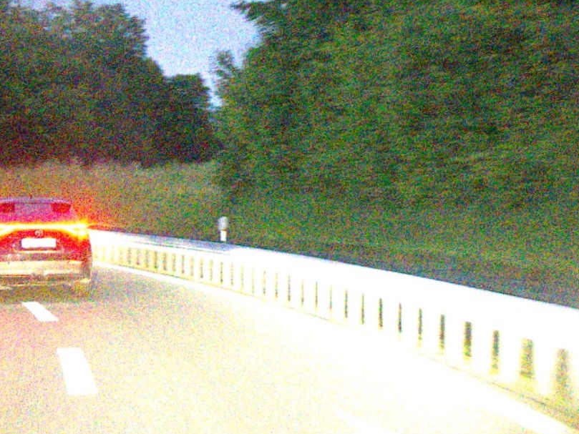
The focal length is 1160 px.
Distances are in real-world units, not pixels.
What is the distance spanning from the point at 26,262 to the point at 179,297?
8.52 ft

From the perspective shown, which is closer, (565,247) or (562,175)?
(565,247)

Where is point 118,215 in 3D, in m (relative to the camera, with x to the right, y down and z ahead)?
(-4.94, -0.03, 33.32)

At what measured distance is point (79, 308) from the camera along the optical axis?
17.2 meters

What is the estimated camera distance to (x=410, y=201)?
19.4m

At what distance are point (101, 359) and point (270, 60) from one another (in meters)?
15.5

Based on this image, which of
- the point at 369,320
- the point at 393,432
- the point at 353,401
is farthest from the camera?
the point at 369,320

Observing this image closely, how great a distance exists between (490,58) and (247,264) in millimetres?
5074

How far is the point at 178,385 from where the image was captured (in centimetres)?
1013

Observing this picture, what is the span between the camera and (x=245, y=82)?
87.1 feet

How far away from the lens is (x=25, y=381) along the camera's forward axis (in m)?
10.3

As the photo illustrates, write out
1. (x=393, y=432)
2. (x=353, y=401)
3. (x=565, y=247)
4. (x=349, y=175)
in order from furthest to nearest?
(x=349, y=175)
(x=565, y=247)
(x=353, y=401)
(x=393, y=432)

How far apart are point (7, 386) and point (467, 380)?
4.02m

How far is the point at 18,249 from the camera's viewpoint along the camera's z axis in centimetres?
1714

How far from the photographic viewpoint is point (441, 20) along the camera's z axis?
63.3 feet

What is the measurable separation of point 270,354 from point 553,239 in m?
4.44

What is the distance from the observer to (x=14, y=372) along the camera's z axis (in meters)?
10.8

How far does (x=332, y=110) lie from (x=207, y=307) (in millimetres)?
8540

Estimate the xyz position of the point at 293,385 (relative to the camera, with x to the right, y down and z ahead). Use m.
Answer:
(0.04, 1.40, 10.03)

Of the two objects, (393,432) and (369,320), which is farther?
(369,320)

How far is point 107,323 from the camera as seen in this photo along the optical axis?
49.1ft

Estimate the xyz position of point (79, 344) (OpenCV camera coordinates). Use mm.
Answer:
(-2332, 1352, 12805)

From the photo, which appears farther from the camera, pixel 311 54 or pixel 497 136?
pixel 311 54
